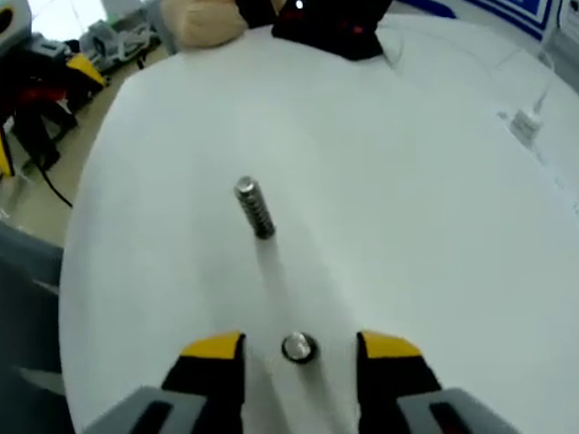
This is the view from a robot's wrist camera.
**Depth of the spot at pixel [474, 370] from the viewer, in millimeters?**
116

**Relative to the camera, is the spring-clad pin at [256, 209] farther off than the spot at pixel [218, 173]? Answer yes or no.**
No

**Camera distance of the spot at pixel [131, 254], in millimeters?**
199

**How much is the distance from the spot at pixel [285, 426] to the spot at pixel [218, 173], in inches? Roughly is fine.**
8

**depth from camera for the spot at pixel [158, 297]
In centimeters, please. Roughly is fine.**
18

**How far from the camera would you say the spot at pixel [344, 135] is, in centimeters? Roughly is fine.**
24

